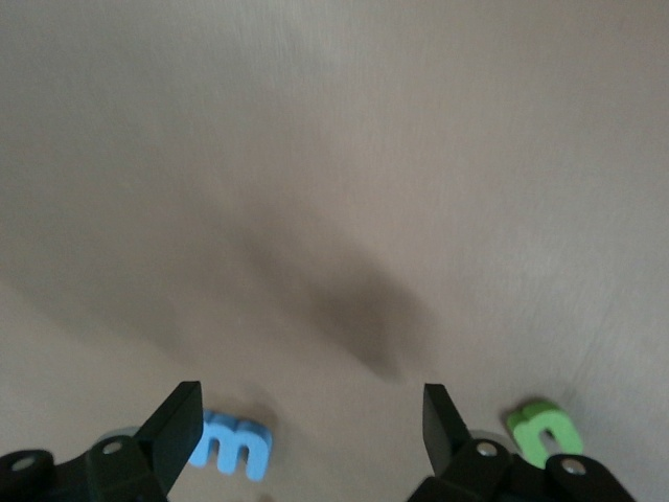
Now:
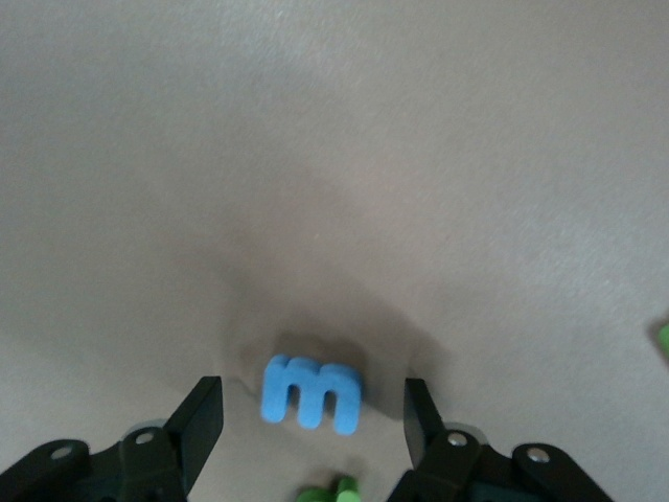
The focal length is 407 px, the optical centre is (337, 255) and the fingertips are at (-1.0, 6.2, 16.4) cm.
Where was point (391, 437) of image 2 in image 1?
[297, 483]
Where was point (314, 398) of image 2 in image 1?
[230, 451]
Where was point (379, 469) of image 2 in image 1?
out of view
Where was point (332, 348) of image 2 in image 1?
[249, 410]
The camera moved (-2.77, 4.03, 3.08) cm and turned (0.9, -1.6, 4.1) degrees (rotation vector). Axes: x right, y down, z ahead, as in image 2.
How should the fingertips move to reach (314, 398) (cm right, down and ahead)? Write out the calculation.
In image 1: (230, 451)
Lens distortion: small
With the camera's turn undone = (230, 451) rotated by (-0.9, 1.6, -4.1) degrees = (256, 464)
Disparity in y = 464 − 398 = 66 px
Pixels from centre = 464 − 255 = 209 px
Depth = (focal length × move down − pixels from centre × move ahead) ÷ disparity = (407 × 4.03 − 209 × 3.08) ÷ 66 = (1640.21 − 643.72) ÷ 66 = 996.49 ÷ 66 = 15.1 cm
Right of the camera = (x − centre x) × depth ÷ focal length = (314 − 337) × 15.1 ÷ 407 = -0.9 cm
Down from the camera = (y − centre y) × depth ÷ focal length = (398 − 255) × 15.1 ÷ 407 = 5.3 cm
Offset = (right, down, depth) − fingertips = (-0.9, 5.3, 15.1) − (-1.0, 6.2, 16.4) = (0.1, -0.9, -1.3) cm
Between the fingers? yes
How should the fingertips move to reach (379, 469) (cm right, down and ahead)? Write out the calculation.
In image 1: out of view, so can't triangulate
Depth by eye ≈ 15.8 cm
Right of the camera = (x − centre x) × depth ÷ focal length = (379 − 337) × 15.8 ÷ 407 = 1.6 cm
Down from the camera = (y − centre y) × depth ÷ focal length = (469 − 255) × 15.8 ÷ 407 = 8.3 cm
Offset = (right, down, depth) − fingertips = (1.6, 8.3, 15.8) − (-1.0, 6.2, 16.4) = (2.6, 2.1, -0.6) cm
Between the fingers? no
